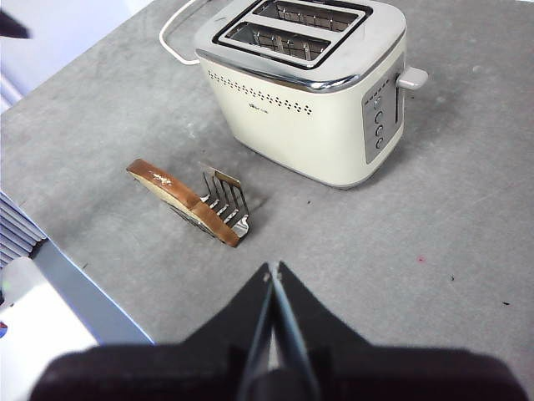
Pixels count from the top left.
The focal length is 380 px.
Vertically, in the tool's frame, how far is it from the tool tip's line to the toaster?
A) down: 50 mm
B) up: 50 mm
B)
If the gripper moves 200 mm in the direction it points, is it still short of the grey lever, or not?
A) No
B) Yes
B)
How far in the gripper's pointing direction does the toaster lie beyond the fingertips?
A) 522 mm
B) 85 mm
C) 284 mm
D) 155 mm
C)
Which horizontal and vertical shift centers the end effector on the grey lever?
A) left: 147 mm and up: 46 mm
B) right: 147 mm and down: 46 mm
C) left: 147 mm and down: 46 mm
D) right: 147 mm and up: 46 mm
D)
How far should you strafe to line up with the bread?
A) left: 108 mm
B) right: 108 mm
A)
